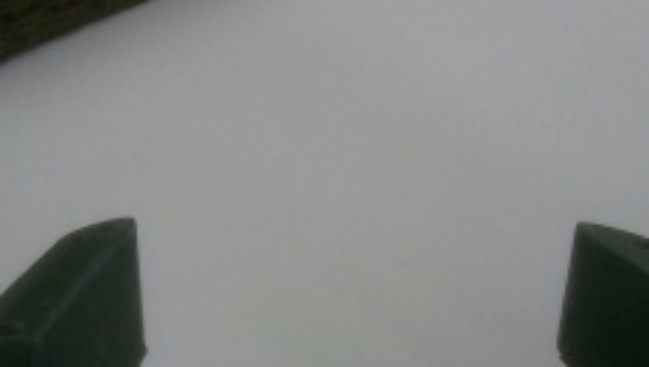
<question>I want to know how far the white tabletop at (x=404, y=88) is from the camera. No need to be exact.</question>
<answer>32 centimetres.</answer>
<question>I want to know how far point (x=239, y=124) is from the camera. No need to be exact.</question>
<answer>30 centimetres.</answer>
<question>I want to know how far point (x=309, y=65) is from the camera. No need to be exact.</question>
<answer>34 centimetres.</answer>
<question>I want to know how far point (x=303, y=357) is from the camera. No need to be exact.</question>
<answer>21 centimetres.</answer>
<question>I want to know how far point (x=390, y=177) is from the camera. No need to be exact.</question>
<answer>27 centimetres.</answer>
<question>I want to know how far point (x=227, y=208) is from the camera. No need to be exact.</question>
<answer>26 centimetres.</answer>
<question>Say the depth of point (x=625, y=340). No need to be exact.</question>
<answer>9 centimetres.</answer>
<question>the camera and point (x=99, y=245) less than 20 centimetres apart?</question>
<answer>Yes.</answer>
